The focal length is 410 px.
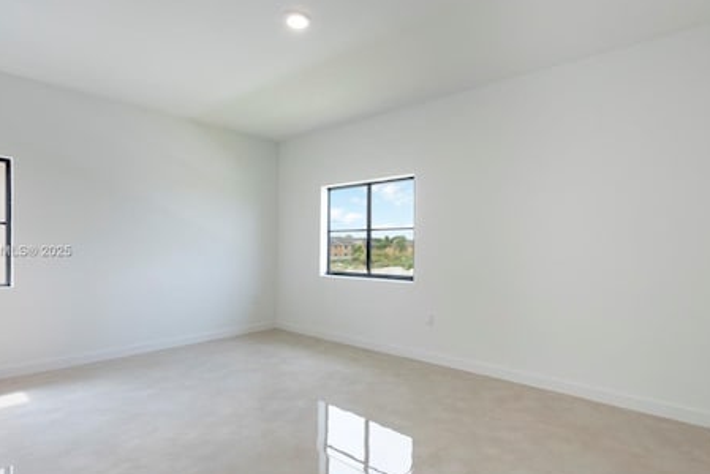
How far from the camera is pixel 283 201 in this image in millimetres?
6056

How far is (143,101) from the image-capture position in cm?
461

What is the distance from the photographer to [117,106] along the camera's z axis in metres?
4.60

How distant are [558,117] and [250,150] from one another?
3.96 meters

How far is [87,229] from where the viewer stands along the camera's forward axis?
14.4 feet

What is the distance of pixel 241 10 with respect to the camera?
280 cm

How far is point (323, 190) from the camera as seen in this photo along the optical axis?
558 cm

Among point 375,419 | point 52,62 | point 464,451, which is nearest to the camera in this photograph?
point 464,451

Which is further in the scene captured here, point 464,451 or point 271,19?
point 271,19

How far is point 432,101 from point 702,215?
259 cm

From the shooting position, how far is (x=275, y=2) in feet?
8.84

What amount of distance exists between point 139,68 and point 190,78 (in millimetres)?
406

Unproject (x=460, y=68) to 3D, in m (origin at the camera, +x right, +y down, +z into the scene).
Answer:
(0.92, -1.45, 3.55)

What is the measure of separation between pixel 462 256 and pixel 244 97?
277 cm

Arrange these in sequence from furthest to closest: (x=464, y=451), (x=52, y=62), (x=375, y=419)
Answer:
(x=52, y=62) → (x=375, y=419) → (x=464, y=451)

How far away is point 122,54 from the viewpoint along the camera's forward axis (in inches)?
138

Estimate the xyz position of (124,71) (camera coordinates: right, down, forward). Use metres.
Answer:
(-2.05, -1.47, 3.83)

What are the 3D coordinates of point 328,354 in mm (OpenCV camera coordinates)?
(-293, 1330, 4570)

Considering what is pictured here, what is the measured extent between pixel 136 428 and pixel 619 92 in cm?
424

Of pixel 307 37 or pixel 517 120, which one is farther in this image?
pixel 517 120

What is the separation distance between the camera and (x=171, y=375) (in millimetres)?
3887

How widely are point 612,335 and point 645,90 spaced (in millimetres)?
1861

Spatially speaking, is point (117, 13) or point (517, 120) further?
point (517, 120)
